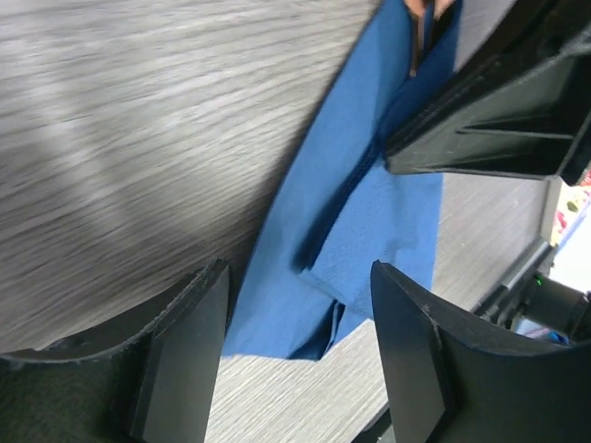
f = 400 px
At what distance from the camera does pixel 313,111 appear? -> 15.9 centimeters
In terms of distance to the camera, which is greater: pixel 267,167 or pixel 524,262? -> Pixel 524,262
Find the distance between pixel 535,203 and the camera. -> 44.4 centimeters
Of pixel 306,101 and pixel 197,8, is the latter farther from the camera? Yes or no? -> No
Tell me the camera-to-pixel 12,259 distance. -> 10.5 centimeters
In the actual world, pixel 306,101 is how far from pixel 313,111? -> 0.6 centimeters
